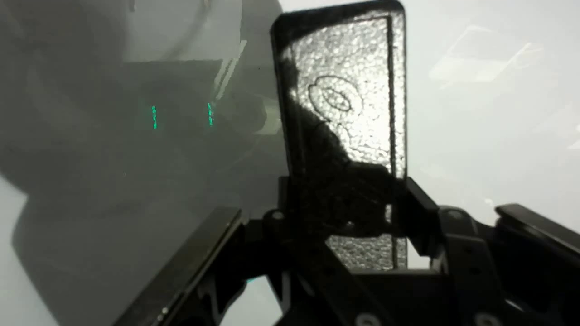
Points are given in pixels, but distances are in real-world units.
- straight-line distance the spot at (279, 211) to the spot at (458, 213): 68mm
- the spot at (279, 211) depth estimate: 125mm
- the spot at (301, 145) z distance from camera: 151mm
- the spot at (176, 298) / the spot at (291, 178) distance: 78mm
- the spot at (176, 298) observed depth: 82mm
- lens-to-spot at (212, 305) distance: 95mm
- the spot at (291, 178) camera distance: 149mm
